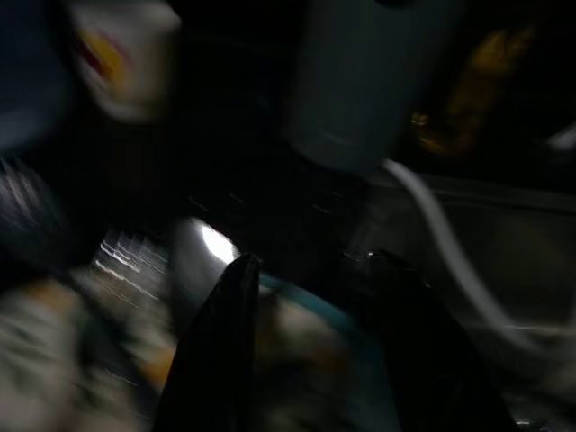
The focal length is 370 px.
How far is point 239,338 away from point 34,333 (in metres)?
0.115

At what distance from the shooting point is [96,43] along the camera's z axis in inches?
11.69

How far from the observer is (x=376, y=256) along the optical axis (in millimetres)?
105

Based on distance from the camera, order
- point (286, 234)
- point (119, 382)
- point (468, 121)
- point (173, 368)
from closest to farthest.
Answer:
point (173, 368) < point (119, 382) < point (286, 234) < point (468, 121)

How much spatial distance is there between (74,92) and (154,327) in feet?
0.821

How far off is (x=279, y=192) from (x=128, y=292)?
6.55 inches

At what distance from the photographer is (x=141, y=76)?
0.326m

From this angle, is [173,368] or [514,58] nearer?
[173,368]

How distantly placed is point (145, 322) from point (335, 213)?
193 mm

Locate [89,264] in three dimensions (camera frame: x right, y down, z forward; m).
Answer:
(-0.097, 0.024, 0.176)

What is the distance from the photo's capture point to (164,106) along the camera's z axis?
0.351 meters

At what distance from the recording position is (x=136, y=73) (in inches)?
12.68

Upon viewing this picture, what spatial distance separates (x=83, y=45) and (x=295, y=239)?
232 millimetres

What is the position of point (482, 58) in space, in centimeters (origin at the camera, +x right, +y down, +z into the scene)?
(20.3, -16.4, 38.6)

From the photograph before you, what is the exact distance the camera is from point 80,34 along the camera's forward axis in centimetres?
28.9

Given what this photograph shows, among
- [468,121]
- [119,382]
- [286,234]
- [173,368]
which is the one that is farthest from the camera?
[468,121]

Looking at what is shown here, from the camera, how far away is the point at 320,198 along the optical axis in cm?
31.7

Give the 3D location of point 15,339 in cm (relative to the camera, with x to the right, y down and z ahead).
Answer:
(-10.6, 4.8, 14.0)

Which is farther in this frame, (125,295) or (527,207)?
(527,207)

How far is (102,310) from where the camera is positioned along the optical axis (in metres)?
0.151

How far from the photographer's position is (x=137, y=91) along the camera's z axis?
1.077 feet

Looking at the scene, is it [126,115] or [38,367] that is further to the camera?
[126,115]
